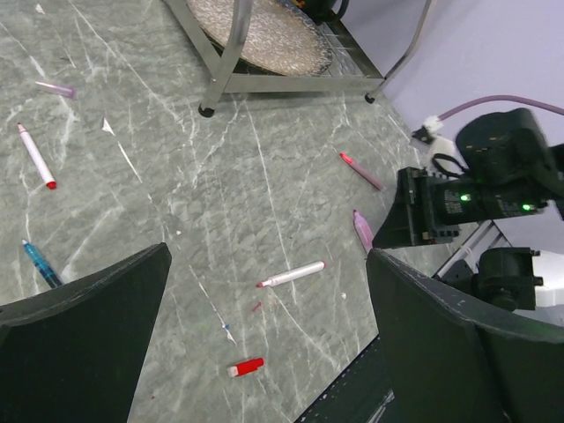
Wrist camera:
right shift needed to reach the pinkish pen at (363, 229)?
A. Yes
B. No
A
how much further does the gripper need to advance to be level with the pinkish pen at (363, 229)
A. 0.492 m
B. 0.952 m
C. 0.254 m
C
